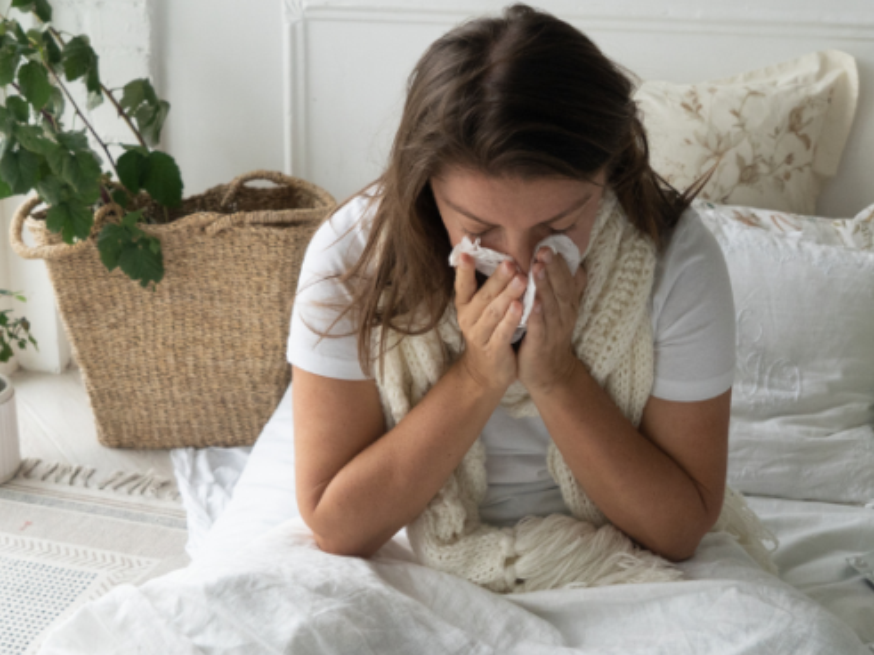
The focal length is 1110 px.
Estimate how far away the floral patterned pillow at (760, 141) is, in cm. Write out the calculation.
Edge pixels: (635, 97), (858, 97)
Real size ≈ 38.9 cm
Size in the image = 858 − 635 = 223 px
Depth = focal length × real size / size in the image = 1110 × 38.9 / 223 = 193.6 cm
